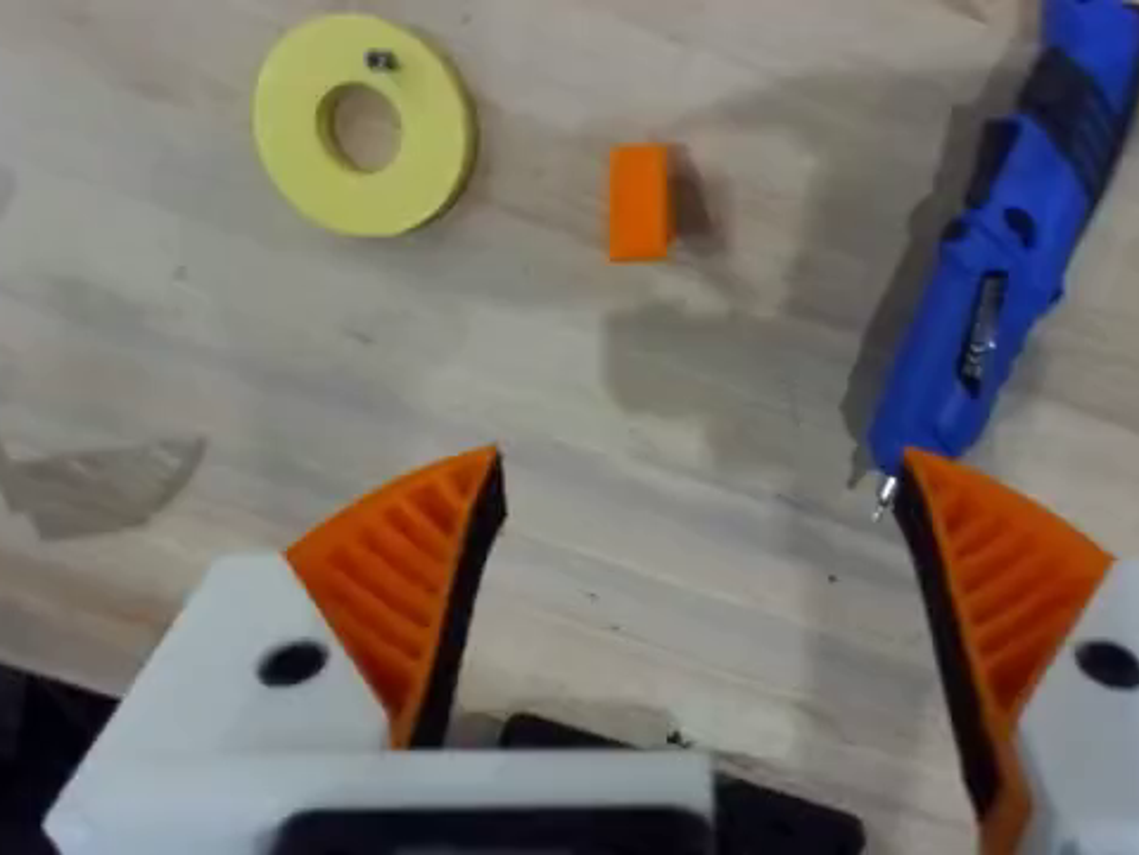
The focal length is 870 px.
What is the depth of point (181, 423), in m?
0.42
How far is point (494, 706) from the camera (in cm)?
46.4
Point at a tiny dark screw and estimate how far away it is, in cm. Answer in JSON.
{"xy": [378, 62], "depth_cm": 34.3}
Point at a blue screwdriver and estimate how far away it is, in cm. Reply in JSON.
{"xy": [1004, 238], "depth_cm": 34.1}
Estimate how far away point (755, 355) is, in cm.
40.0
